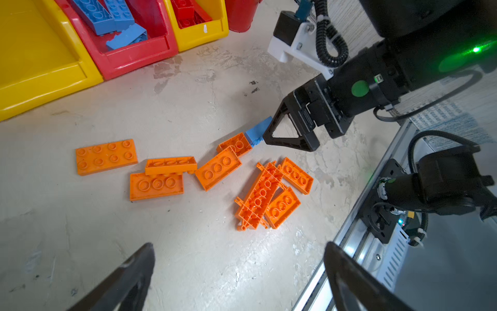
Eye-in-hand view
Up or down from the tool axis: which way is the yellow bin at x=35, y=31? Up
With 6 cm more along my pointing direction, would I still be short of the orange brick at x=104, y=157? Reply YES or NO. YES
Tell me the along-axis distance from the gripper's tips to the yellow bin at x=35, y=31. 24.2 cm
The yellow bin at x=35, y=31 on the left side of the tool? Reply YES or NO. YES
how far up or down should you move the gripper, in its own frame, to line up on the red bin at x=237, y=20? Up by 15.5 cm
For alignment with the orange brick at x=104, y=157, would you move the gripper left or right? Left
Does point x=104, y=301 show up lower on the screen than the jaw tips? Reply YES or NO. YES
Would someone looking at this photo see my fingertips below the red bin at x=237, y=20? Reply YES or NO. YES
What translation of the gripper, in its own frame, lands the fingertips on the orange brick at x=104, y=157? Left by 16.9 cm, down by 2.0 cm, forward by 13.6 cm
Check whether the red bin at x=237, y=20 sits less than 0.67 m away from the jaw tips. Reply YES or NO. YES
